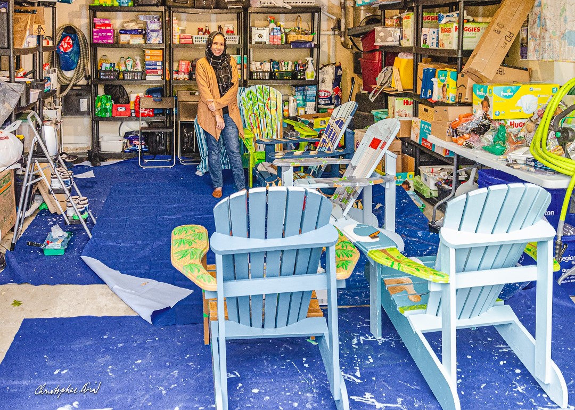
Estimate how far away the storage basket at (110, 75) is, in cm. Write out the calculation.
Edge pixels: (98, 75), (119, 75)
Real size: about 25.5 cm
Size in the image = 119 - 98 = 21 px
Focal length: about 630 px
Distance from the camera = focal length * real size / size in the image = 630 * 25.5 / 21 = 765.0 cm
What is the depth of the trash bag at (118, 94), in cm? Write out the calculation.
Edge pixels: (105, 93), (128, 93)
Real size: about 28.6 cm
Size in the image = 128 - 105 = 23 px
Distance from the camera = focal length * real size / size in the image = 630 * 28.6 / 23 = 783.4 cm
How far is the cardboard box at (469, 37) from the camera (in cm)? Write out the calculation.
Edge pixels: (439, 26), (487, 26)
Real size: about 38.5 cm
Size in the image = 487 - 439 = 48 px
Distance from the camera = focal length * real size / size in the image = 630 * 38.5 / 48 = 505.3 cm
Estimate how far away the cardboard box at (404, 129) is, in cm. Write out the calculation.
Edge pixels: (404, 119), (404, 137)
Real size: about 18.0 cm
Size in the image = 137 - 119 = 18 px
Distance from the camera = focal length * real size / size in the image = 630 * 18.0 / 18 = 630.0 cm
